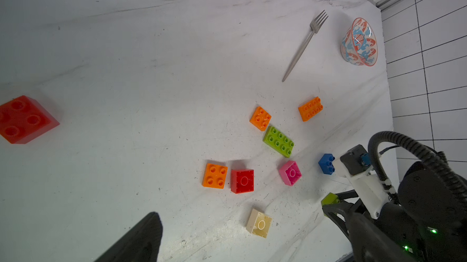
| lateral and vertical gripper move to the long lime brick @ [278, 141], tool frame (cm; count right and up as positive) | (4.2, -9.2) |
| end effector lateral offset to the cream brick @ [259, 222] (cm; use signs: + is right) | 0.4 |
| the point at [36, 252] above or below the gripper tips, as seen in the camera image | below |
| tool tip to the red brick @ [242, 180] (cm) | 19.2 |
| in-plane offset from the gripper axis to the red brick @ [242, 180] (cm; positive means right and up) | (-2.3, -11.8) |
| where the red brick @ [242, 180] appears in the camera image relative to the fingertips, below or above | above |
